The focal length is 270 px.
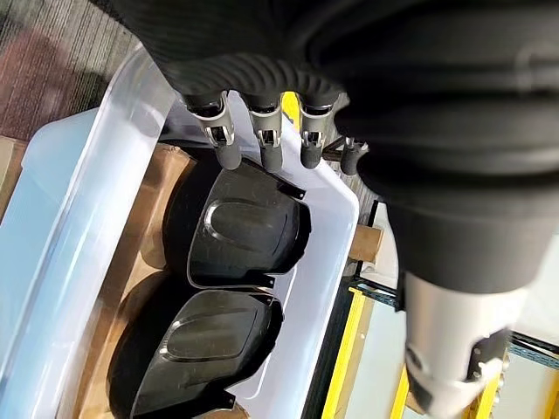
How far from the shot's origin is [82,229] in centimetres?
13.7

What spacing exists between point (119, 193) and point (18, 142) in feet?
0.990

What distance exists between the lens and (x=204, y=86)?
0.092 m

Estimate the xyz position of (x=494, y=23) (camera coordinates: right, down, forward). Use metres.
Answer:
(0.029, -0.029, 0.038)

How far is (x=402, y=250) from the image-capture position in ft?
0.218

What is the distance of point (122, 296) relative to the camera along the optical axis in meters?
0.224

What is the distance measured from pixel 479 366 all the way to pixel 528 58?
0.215ft

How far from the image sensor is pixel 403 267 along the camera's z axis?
68mm

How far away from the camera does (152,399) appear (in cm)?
25.2

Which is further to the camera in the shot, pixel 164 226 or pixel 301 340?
pixel 301 340

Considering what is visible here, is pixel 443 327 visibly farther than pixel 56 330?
No

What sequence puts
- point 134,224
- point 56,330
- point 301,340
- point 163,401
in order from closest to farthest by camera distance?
point 56,330 < point 134,224 < point 163,401 < point 301,340

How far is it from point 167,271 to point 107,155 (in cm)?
13.0

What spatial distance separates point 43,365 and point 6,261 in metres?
0.220

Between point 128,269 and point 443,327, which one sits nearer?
point 443,327

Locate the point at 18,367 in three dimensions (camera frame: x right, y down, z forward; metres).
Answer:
(-0.131, 0.069, 0.132)

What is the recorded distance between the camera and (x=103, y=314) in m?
0.221

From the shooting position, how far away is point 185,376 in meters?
0.289

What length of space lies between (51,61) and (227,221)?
445 mm

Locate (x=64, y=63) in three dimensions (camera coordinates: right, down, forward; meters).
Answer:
(-0.370, -0.273, 0.455)

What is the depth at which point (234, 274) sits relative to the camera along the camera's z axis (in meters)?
0.313

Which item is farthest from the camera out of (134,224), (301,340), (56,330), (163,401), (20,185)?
(301,340)

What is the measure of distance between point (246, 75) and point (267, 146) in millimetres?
81
